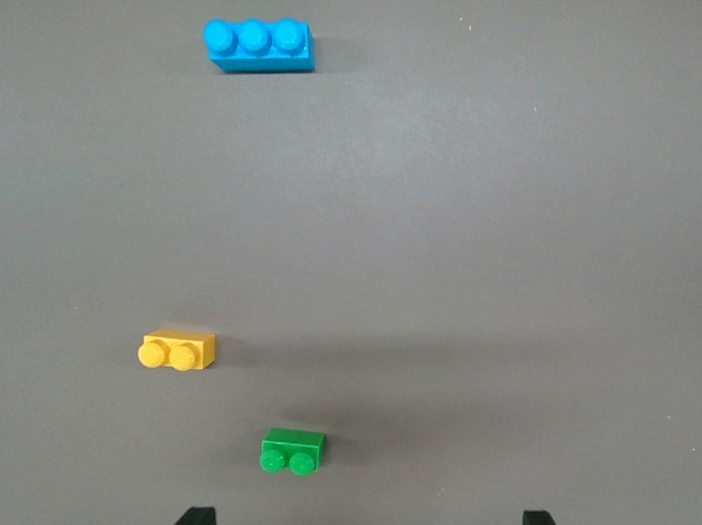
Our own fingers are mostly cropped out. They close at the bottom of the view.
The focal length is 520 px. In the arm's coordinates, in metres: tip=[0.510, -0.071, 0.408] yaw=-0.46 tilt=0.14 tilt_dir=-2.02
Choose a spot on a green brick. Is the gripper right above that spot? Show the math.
Green brick: pixel (291, 449)
Where the gripper would land: (394, 298)
Error right in the image ≈ -0.114 m
Error up in the image ≈ -0.157 m
Image right, in the arm's axes = (cos(yaw), sin(yaw)) = (cos(-0.46), sin(-0.46)) = (0.896, -0.444)
Image up, in the arm's axes = (-sin(yaw), cos(yaw)) = (0.444, 0.896)
Move = error right · image right + error up · image up = -0.114 · (0.896, -0.444) + (-0.157) · (0.444, 0.896) = (-0.172, -0.090) m
Target = tip + move = (0.510, -0.071) + (-0.172, -0.090) = (0.338, -0.161) m
Length of the move = √((-0.172)² + (-0.090)²) = 0.194 m
Lined up (within 0.02 m)? 0.194 ≥ 0.02, so no
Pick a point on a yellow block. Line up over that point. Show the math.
Yellow block: pixel (167, 347)
Where the gripper would land: (394, 298)
Error right in the image ≈ -0.235 m
Error up in the image ≈ -0.038 m
Image right, in the arm's axes = (cos(yaw), sin(yaw)) = (cos(-0.46), sin(-0.46)) = (0.896, -0.444)
Image up, in the arm's axes = (-sin(yaw), cos(yaw)) = (0.444, 0.896)
Move = error right · image right + error up · image up = -0.235 · (0.896, -0.444) + (-0.038) · (0.444, 0.896) = (-0.227, 0.070) m
Target = tip + move = (0.510, -0.071) + (-0.227, 0.070) = (0.283, -0.001) m
Length of the move = √((-0.227)² + 0.070²) = 0.238 m
Lined up before the move (within 0.02 m)? 0.238 ≥ 0.02, so no
